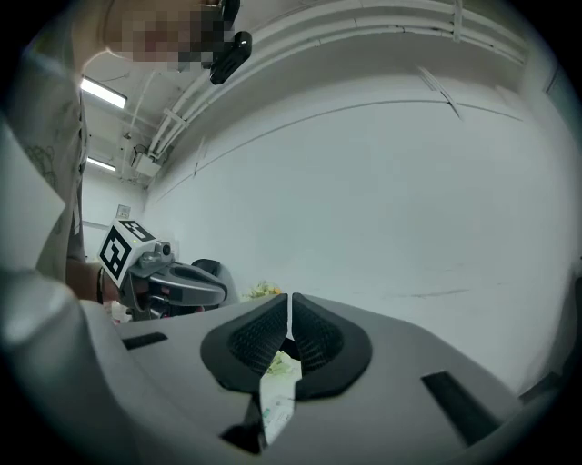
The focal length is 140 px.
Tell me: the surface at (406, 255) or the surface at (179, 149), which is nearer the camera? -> The surface at (406, 255)
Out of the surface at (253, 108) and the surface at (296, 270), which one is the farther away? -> The surface at (253, 108)
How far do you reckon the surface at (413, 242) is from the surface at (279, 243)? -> Approximately 61.5 centimetres
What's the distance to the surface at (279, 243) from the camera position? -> Approximately 71.7 centimetres
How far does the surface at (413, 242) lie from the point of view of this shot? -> Approximately 44.7 centimetres
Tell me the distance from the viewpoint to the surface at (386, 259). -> Approximately 48.9 centimetres
